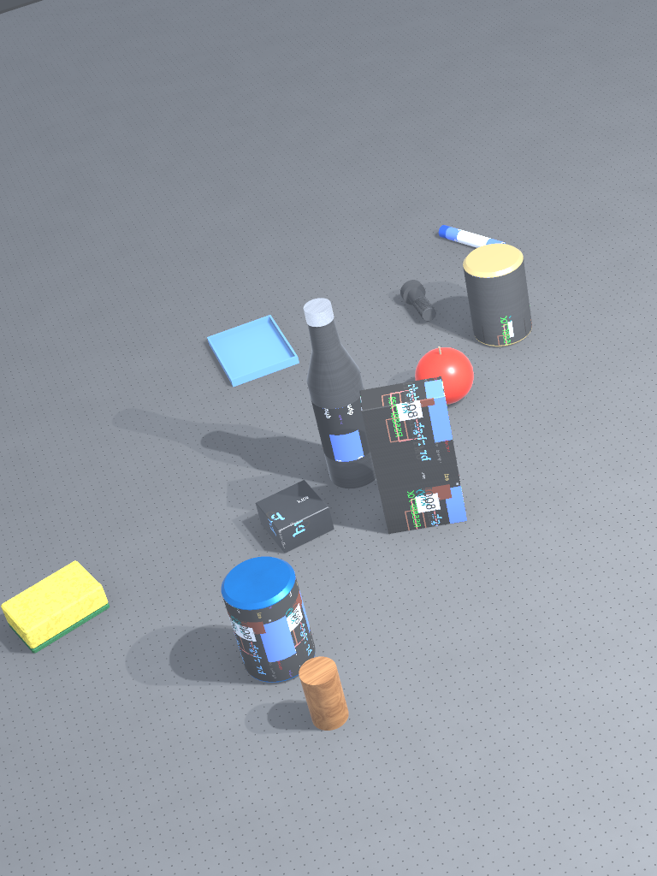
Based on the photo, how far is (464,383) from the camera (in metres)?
1.815

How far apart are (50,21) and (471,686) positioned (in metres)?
2.080

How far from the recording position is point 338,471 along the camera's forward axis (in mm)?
1746

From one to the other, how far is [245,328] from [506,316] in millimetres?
370

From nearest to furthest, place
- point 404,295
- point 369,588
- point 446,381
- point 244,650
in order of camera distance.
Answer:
point 244,650, point 369,588, point 446,381, point 404,295

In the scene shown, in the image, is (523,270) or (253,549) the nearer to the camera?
(253,549)

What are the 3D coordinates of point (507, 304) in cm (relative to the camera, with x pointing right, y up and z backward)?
(21.9, 16.3, -188.0)

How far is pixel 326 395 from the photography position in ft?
5.504

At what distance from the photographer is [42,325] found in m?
2.174

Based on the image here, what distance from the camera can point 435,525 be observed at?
1.676 metres

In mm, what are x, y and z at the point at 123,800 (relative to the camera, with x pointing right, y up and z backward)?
(-194, -342, -1454)

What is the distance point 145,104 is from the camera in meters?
2.705

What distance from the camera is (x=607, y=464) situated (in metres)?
1.704

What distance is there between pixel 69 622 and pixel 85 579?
0.165ft

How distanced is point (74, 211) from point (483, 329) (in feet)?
2.695

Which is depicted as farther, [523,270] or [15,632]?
[523,270]

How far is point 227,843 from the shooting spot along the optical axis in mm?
1390
